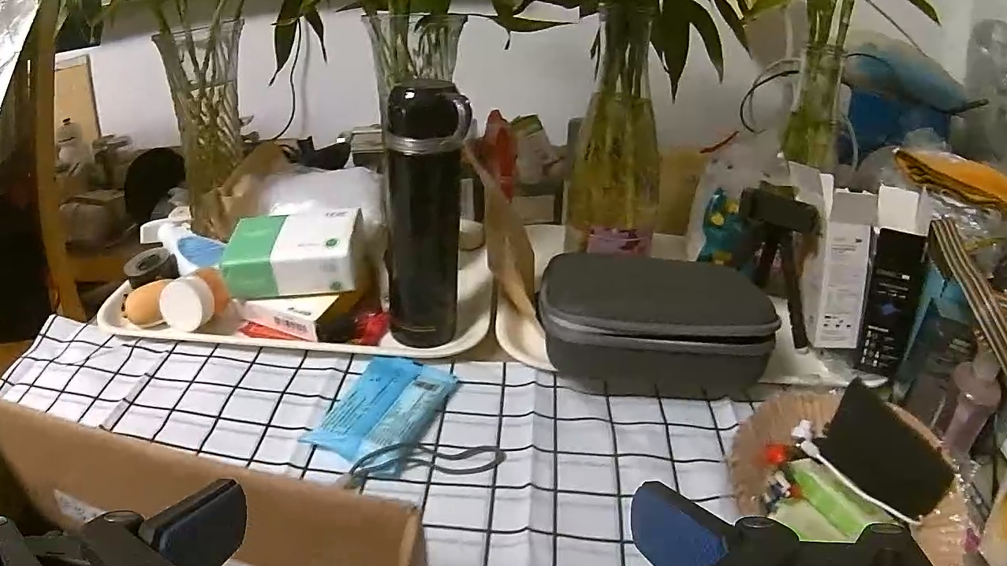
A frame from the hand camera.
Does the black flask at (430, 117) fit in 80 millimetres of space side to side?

yep

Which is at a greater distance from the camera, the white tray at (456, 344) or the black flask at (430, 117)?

the white tray

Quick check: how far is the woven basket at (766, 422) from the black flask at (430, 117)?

37.1 centimetres

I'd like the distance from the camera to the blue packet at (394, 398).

48.7 centimetres

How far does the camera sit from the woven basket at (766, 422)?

43.6 centimetres

